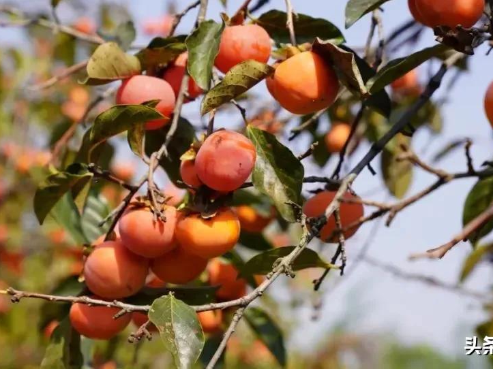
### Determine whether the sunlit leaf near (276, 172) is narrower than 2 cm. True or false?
false

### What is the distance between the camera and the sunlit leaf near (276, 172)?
Around 74.2 cm.

